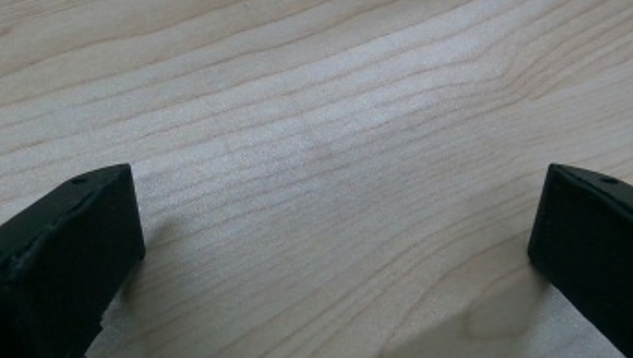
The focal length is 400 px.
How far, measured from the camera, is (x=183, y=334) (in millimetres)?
87

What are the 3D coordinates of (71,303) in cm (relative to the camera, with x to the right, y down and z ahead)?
(-3.8, 1.9, 6.1)

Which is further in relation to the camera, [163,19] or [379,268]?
[163,19]

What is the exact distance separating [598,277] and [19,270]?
9.2 centimetres

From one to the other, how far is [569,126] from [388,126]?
50 millimetres

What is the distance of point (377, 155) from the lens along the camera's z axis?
107 millimetres

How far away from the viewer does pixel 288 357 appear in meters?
0.086

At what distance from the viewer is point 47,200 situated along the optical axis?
2.63 inches

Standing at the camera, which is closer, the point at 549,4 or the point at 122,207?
the point at 122,207

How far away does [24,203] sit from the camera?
9.8 centimetres

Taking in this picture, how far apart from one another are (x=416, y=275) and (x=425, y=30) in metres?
0.076

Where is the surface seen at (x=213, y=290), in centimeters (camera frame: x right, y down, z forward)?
(-2.4, 2.6, 9.1)

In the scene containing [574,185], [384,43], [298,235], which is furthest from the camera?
[384,43]

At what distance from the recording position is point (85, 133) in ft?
0.351

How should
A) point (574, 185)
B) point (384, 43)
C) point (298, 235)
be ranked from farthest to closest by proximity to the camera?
1. point (384, 43)
2. point (298, 235)
3. point (574, 185)

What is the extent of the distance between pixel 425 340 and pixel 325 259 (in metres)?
0.028

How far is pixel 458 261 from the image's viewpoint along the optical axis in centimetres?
9.5

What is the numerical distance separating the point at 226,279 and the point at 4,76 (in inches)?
3.53

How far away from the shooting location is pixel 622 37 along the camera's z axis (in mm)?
126

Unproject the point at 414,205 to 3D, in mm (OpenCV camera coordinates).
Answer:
(25, 7, 101)

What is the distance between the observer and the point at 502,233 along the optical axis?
3.89 inches

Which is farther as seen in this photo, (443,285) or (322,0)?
(322,0)
